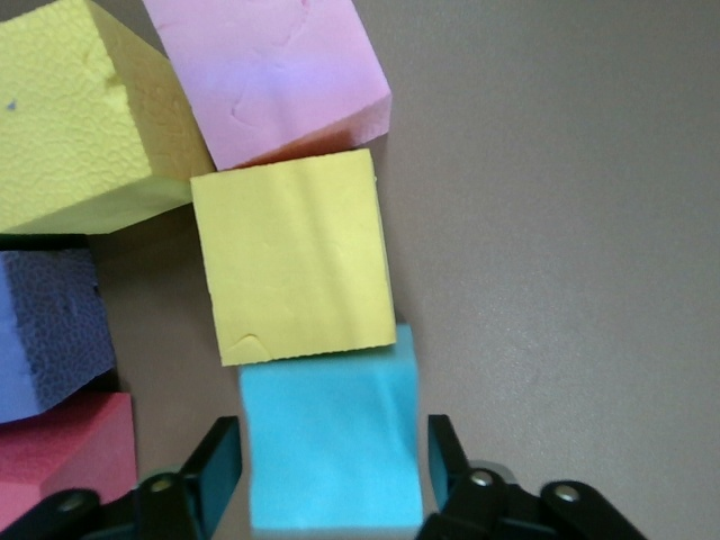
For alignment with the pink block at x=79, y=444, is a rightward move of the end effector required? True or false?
False
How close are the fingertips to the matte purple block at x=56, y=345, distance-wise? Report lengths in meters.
0.112 m
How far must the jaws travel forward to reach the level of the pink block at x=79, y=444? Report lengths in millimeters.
6 mm
